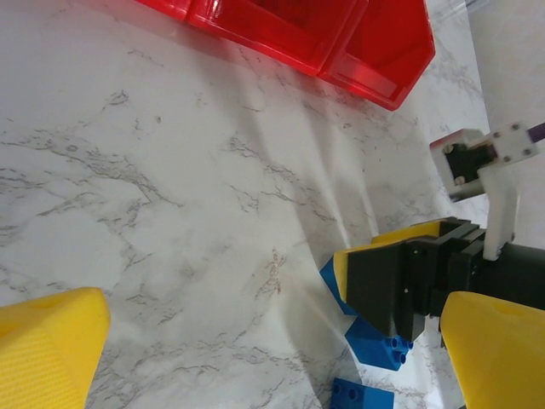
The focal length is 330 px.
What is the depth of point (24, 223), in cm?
16.9
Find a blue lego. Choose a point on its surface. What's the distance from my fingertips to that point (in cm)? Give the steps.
Where the fingertips would meet: at (274, 307), depth ≈ 9.5 cm
Blue lego: at (349, 395), depth ≈ 25.2 cm
Forward = object depth - fingertip depth = 25.2 - 9.5 = 15.7 cm
Right of the fingertips ≈ 5.9 cm
Down from the fingertips ≈ 11.7 cm
Straight-line distance = sqrt(forward^2 + right^2 + down^2) = sqrt(15.7^2 + 5.9^2 + 11.7^2) = 20.4 cm
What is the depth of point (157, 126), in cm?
22.3
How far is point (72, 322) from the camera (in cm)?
8.0
